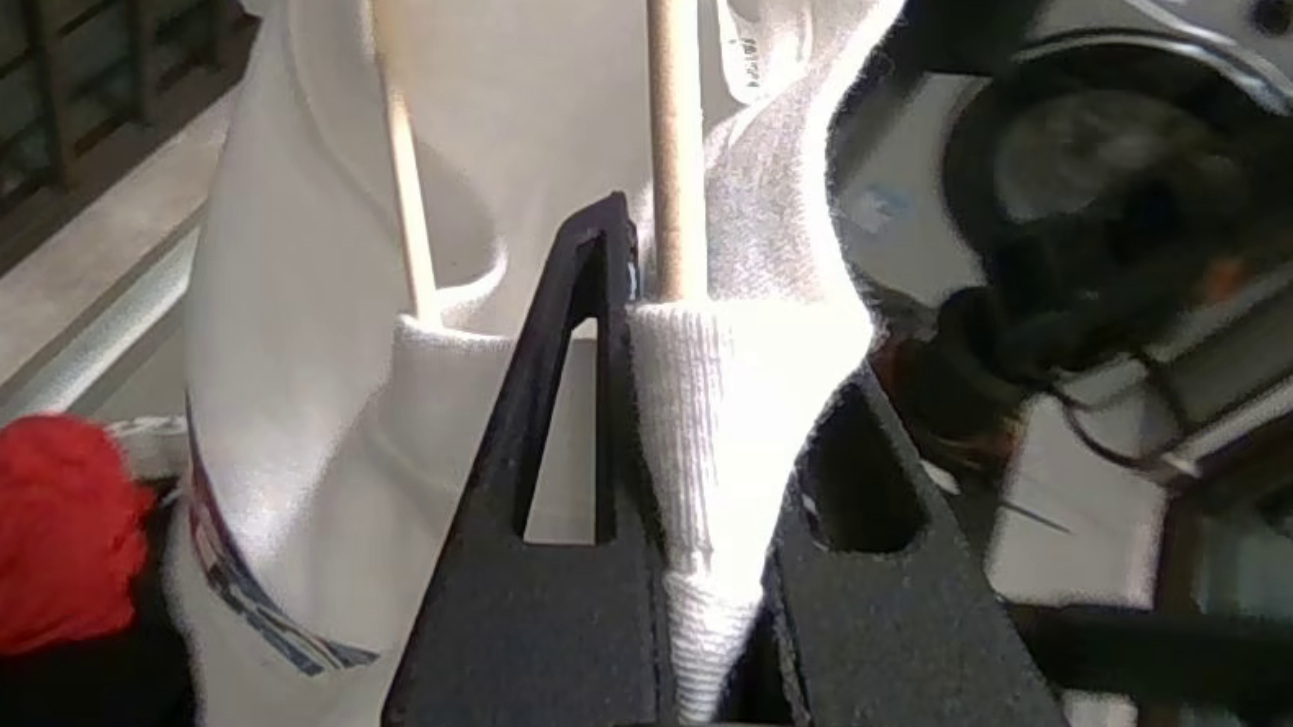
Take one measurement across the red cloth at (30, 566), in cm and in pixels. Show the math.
True size ~ 19.8 cm
Edges: (18, 654), (52, 416)
Size in the image = sqrt((52 - 18)**2 + (654 - 416)**2) = 240 px
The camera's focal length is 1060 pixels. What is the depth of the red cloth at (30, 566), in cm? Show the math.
Depth = focal length * true size / size in the image = 1060 * 19.8 / 240 = 87.5 cm
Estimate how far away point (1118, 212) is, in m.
0.530
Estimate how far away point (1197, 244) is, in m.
0.498
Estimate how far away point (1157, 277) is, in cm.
51.1
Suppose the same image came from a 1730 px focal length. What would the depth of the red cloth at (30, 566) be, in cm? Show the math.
Depth = focal length * true size / size in the image = 1730 * 19.8 / 240 = 142.7 cm
